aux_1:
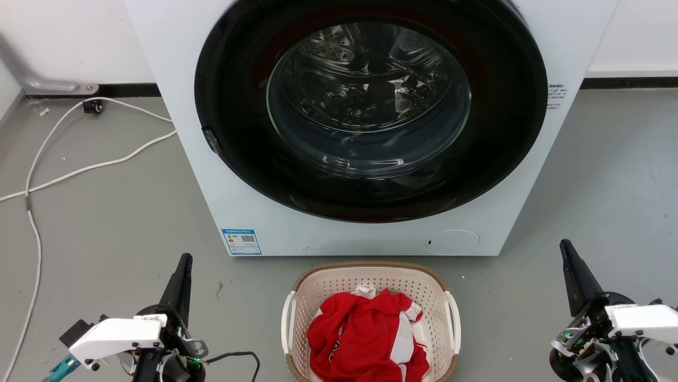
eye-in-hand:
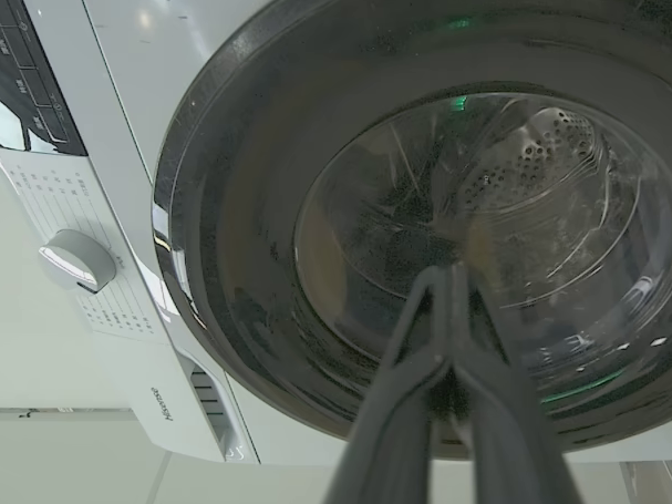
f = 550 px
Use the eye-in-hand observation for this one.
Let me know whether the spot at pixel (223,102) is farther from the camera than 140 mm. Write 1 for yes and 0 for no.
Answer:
1
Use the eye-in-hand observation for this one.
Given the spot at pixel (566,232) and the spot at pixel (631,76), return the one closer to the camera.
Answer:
the spot at pixel (631,76)
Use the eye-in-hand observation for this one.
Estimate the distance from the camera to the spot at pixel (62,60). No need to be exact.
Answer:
roughly 384 mm
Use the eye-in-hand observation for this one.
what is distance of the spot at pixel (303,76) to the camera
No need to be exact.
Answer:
roughly 310 mm
